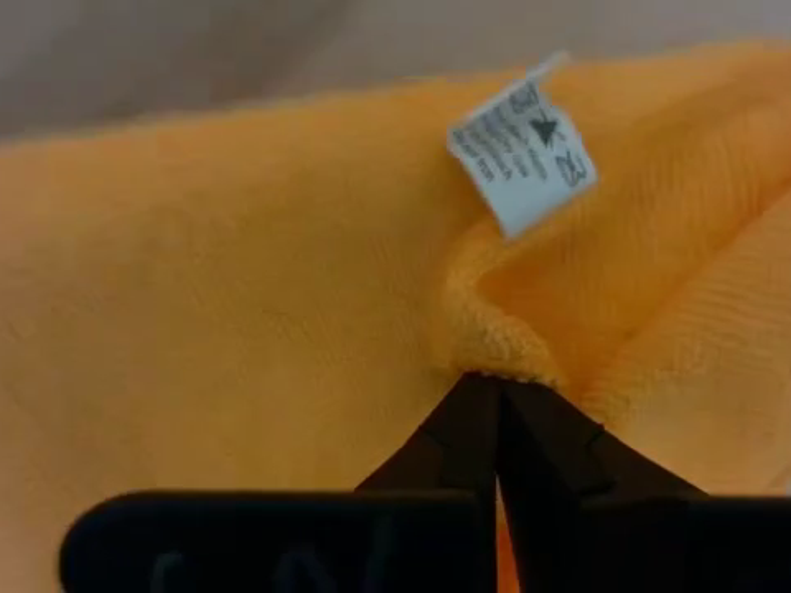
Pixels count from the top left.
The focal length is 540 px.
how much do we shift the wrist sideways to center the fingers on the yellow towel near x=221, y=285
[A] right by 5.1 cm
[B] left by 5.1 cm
[B] left by 5.1 cm
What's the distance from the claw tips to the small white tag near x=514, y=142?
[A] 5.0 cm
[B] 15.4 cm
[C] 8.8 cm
[A] 5.0 cm
